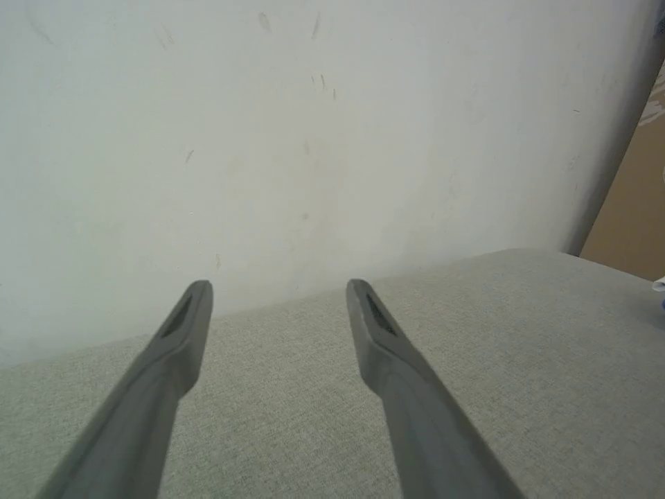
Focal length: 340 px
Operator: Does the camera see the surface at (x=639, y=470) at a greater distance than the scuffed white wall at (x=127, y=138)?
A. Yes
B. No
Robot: B
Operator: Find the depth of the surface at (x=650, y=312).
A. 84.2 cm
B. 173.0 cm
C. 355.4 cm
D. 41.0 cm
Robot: D
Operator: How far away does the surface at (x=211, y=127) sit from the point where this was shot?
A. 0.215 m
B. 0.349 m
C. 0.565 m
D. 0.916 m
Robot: B
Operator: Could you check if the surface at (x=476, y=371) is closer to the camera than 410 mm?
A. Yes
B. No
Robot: A
